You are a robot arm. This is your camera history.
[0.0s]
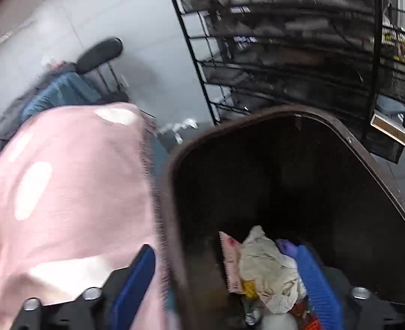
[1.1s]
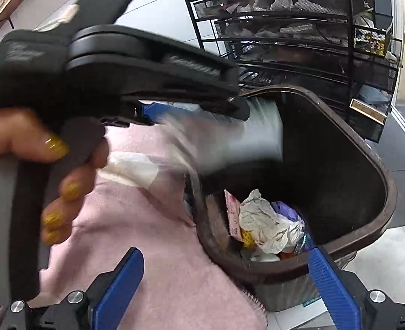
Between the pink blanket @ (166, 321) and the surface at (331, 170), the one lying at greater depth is the surface at (331, 170).
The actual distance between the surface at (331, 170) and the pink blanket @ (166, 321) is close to 0.303 m.
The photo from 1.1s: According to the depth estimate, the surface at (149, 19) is 1.094 m from the camera.
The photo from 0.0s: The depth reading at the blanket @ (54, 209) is 0.175 m.
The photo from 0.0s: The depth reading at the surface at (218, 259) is 0.338 m.
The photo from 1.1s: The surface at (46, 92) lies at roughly 0.071 m from the camera.
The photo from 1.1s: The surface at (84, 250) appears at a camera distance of 0.145 m.
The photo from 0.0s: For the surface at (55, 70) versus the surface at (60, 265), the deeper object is the surface at (55, 70).
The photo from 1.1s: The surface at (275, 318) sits 0.363 m from the camera.
